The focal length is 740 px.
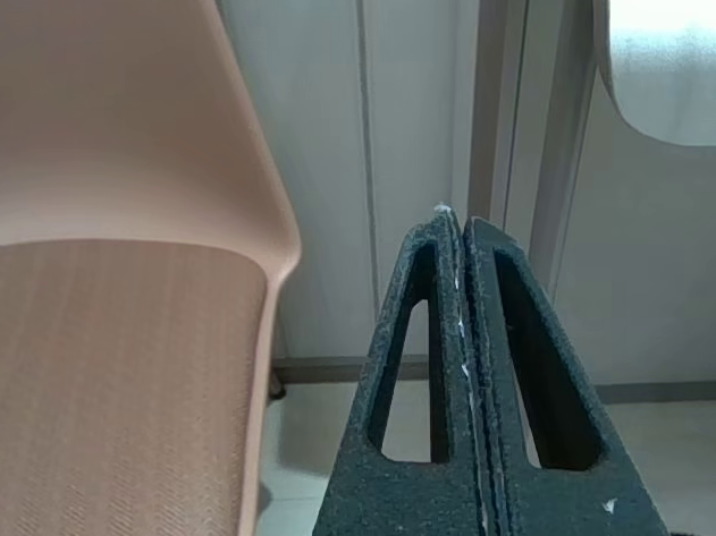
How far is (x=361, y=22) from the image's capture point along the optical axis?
2.020 ft

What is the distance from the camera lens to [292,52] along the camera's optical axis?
25.15 inches

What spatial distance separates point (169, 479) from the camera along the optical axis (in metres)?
0.432

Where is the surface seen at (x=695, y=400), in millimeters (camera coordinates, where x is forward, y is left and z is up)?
(993, -461, -182)

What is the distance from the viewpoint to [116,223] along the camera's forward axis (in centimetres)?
61.6

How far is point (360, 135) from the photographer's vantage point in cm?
71.0

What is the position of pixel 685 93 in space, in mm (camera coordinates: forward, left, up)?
(272, -123, 66)

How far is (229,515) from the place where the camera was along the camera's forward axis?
1.371ft

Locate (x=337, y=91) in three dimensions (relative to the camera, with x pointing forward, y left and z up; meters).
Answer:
(0.669, 0.018, 0.160)

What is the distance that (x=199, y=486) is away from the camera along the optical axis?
426 millimetres

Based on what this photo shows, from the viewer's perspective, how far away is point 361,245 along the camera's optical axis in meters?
0.839

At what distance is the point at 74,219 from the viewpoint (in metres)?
0.613
